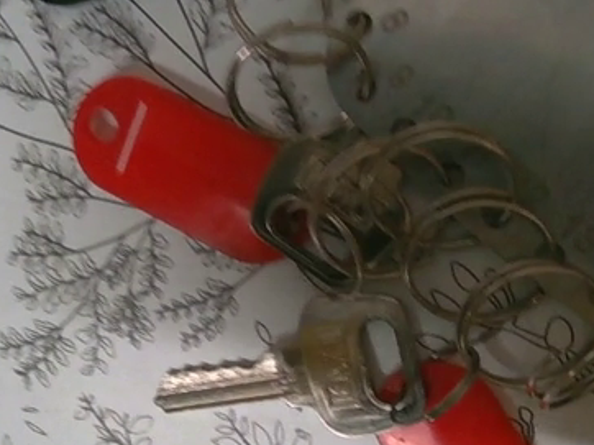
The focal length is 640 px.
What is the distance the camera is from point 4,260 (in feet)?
0.435

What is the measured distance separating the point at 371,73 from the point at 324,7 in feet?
0.044

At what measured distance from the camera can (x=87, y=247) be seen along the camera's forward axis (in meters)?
0.127

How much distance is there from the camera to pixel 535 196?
10.4 centimetres

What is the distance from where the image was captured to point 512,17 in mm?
102

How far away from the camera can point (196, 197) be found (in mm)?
112

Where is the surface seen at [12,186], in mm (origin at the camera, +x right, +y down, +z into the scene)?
(-59, -8, 129)

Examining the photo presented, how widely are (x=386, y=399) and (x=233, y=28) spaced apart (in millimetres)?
69

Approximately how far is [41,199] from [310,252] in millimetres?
58

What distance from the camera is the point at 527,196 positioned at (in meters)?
0.105

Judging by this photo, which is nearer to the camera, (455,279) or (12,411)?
(455,279)

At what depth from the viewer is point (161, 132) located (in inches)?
4.45

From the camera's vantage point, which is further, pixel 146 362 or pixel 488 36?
pixel 146 362

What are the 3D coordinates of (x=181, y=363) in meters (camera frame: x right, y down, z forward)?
(-0.023, 0.028, 0.125)

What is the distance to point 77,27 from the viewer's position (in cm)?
12.0

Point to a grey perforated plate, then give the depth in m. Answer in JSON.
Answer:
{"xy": [563, 66], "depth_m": 0.101}
